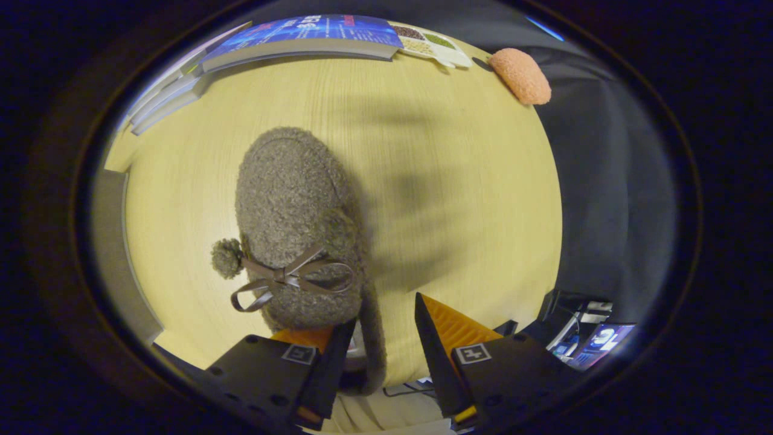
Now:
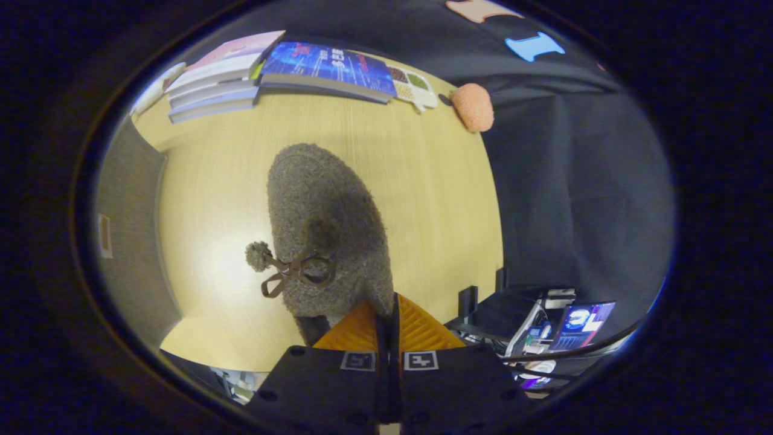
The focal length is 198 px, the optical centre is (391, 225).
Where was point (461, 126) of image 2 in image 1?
[509, 96]
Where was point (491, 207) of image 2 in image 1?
[553, 212]
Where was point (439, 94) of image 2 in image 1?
[473, 57]
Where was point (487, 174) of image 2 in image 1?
[548, 164]
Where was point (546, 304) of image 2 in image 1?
[582, 318]
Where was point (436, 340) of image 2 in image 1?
on the gripper
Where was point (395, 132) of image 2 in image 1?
[406, 96]
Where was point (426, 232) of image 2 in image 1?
[455, 264]
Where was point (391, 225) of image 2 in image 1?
[390, 257]
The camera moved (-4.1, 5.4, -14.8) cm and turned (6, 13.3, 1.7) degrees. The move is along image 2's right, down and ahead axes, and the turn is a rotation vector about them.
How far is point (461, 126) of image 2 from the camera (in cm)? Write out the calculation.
Same point in image 1: (509, 96)
Lens distortion: too large to triangulate
Depth ≈ 48.9 cm
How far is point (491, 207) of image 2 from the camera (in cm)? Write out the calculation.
Same point in image 1: (553, 212)
Lens distortion: too large to triangulate
Depth ≈ 49.9 cm
